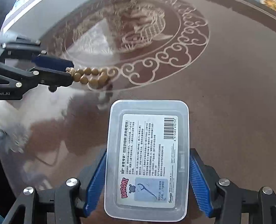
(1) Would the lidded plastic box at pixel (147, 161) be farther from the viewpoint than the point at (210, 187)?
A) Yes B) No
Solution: A
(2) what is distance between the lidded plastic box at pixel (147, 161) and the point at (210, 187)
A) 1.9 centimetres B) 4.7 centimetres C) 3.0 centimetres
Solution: B
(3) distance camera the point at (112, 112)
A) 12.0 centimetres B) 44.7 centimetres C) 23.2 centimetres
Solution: A
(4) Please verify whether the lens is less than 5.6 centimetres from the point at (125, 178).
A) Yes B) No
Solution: B
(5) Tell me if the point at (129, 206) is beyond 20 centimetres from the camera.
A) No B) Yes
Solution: A
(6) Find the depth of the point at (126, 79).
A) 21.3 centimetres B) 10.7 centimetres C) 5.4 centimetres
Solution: A
